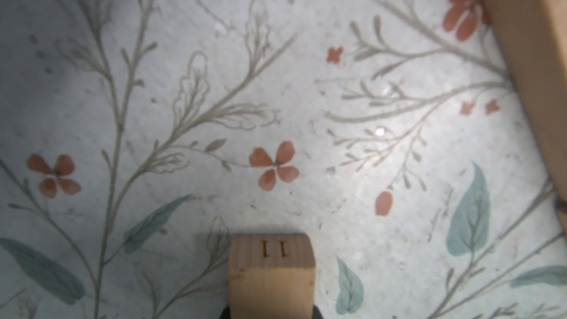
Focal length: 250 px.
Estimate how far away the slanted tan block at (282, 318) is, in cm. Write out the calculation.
Real size ~ 2.4 cm
Edge pixels: (231, 318), (311, 318)
Size in the image = 311 - 231 = 80 px
Distance = focal length * real size / size in the image = 250 * 2.4 / 80 = 7.5 cm
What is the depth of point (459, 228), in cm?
8.1
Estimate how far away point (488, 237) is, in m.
0.08
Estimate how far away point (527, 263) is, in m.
0.09
